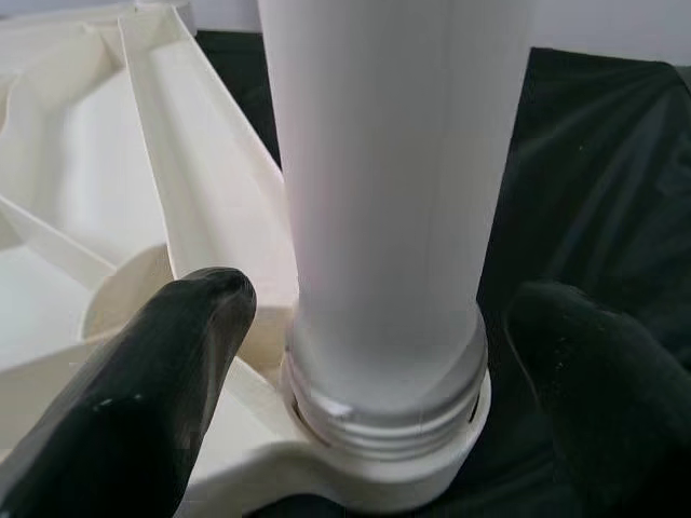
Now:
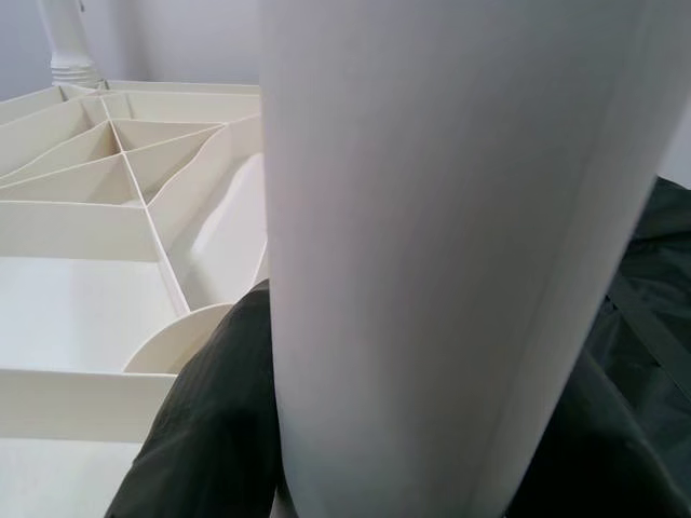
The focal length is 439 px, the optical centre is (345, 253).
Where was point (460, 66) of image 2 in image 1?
out of view
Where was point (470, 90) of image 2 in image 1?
out of view
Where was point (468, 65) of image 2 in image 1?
out of view
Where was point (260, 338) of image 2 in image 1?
on the gripper
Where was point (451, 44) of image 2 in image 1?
out of view
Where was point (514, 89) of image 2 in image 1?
out of view
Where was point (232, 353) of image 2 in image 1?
on the gripper
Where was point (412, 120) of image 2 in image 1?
out of view
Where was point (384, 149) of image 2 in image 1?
out of view
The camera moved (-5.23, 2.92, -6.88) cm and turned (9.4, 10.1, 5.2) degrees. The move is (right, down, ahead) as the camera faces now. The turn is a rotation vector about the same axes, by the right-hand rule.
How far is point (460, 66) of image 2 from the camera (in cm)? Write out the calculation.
Match in image 1: out of view, so can't triangulate
Depth ≈ 4.6 cm
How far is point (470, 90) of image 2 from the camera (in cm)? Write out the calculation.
Match in image 1: out of view, so can't triangulate
Depth ≈ 4.6 cm
